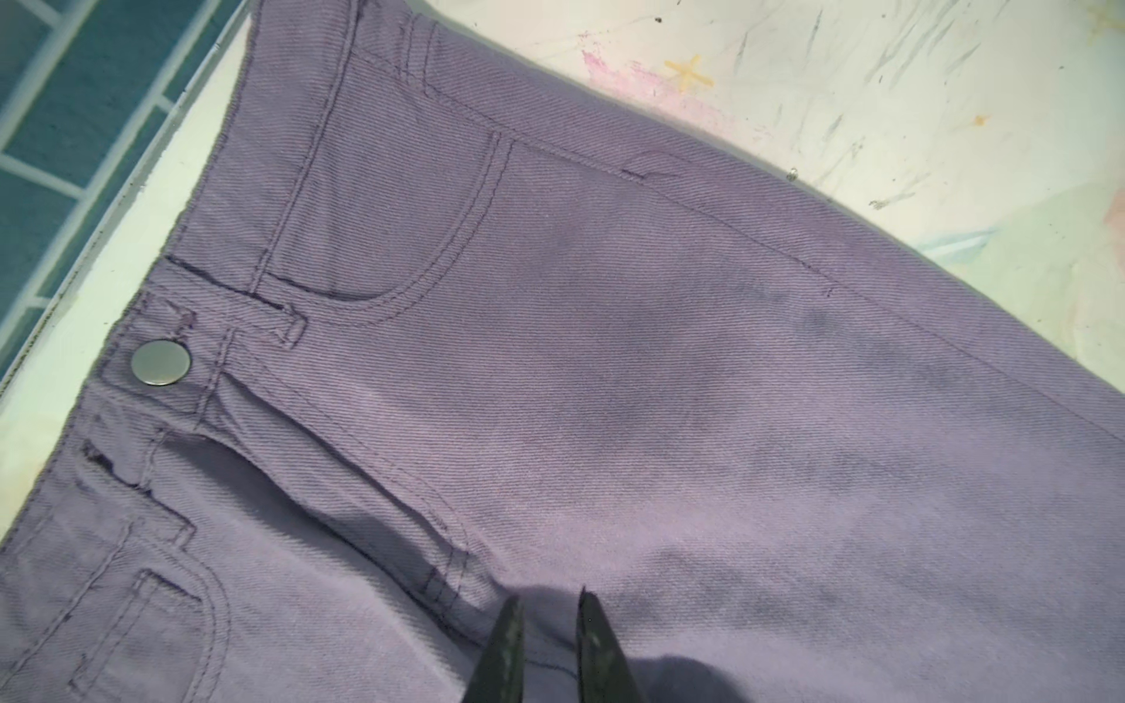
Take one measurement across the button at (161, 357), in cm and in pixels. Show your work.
Actual size ≈ 1.9 cm
Edges: (161, 340), (161, 385)
Size in pixels = 385 − 340 = 45 px
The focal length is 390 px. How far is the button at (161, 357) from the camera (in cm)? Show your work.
Depth = focal length × actual size / size in pixels = 390 × 1.9 / 45 = 16.5 cm
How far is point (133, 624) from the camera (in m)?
0.172
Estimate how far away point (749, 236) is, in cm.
18.0
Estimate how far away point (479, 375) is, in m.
0.176
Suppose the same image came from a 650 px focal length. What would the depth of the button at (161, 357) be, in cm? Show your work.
Depth = focal length × actual size / size in pixels = 650 × 1.9 / 45 = 27.4 cm
